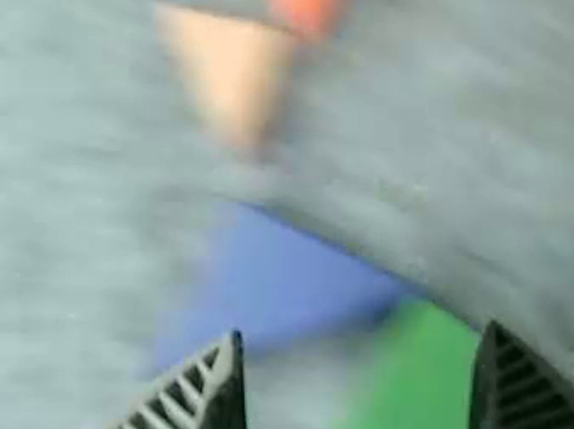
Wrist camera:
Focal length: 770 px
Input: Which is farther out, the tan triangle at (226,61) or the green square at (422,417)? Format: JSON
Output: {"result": "tan triangle"}
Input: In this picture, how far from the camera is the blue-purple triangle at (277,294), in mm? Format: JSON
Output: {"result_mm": 163}
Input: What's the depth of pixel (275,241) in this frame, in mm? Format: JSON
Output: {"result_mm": 166}
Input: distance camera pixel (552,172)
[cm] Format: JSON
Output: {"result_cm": 15.6}
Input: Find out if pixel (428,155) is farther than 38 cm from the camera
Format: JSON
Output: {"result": false}
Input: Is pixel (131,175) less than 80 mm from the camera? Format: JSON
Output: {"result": false}
